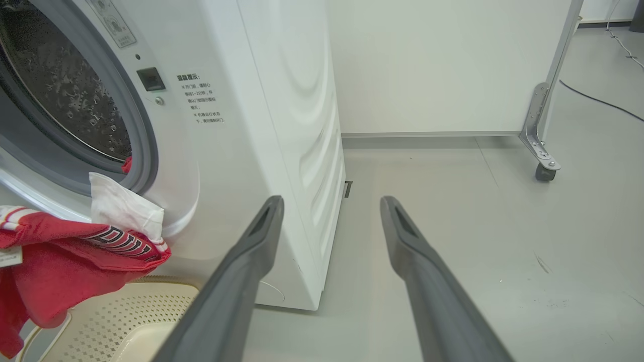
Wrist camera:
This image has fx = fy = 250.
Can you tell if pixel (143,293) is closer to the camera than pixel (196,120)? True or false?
False.

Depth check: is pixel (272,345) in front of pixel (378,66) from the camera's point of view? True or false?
True.

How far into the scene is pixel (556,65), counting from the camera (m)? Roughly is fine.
0.68

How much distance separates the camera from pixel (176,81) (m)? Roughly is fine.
0.23

